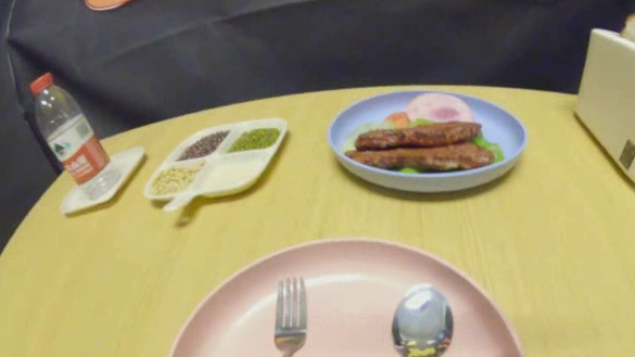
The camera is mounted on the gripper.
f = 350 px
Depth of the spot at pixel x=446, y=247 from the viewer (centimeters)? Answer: 24.5 centimeters.
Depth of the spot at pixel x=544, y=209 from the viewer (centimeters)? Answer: 26.3 centimeters.
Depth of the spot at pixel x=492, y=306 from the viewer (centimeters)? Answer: 16.1 centimeters.
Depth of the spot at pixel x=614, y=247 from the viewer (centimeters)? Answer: 20.6 centimeters.
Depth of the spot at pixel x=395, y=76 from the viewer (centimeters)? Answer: 62.2 centimeters.
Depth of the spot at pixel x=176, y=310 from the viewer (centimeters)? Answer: 24.0 centimeters.
